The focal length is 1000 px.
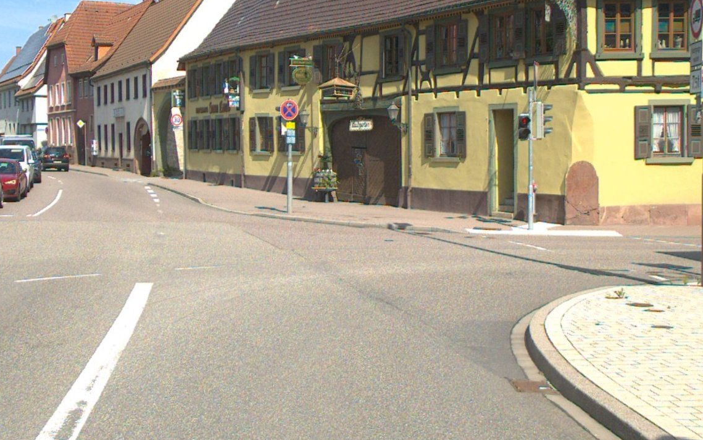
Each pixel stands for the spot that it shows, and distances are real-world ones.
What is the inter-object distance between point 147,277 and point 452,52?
1931 cm

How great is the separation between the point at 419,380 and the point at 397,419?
132cm

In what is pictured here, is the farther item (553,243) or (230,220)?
(230,220)

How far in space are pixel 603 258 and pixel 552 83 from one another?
10.2 m

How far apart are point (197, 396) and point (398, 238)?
16990 mm

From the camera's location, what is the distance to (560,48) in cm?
2819

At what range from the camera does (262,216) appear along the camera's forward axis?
3124cm

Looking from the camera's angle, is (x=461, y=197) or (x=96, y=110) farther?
(x=96, y=110)

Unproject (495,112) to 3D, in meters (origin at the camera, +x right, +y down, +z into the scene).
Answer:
(4.44, -3.17, 31.10)

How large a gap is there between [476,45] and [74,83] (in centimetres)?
5319

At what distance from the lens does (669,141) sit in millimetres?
29181

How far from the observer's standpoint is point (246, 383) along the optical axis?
770 cm

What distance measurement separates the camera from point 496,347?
9.60 meters

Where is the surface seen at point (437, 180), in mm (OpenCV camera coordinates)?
(2794, -1242, 32832)

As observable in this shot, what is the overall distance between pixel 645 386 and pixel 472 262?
1071cm

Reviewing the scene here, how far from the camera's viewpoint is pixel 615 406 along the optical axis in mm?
6729

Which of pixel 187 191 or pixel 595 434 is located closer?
pixel 595 434

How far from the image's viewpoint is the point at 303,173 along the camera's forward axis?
3945cm

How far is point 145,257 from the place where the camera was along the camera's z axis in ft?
59.0

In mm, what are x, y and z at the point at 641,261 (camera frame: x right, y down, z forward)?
(5272, 718, 18650)

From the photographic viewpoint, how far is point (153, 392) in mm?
7214

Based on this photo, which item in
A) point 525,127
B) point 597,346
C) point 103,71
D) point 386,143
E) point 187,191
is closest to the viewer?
point 597,346

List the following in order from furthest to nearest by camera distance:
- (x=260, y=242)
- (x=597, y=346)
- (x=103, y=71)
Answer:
1. (x=103, y=71)
2. (x=260, y=242)
3. (x=597, y=346)
